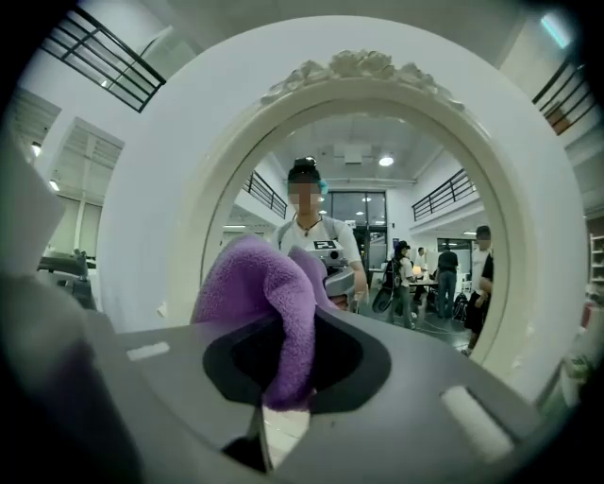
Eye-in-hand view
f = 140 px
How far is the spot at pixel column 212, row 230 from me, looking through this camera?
Close to 19.3 centimetres.
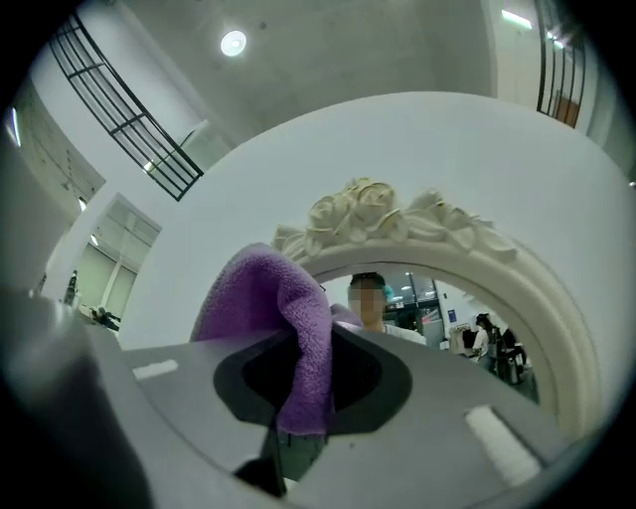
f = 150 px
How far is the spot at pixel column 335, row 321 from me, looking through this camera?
Close to 9.5 centimetres.
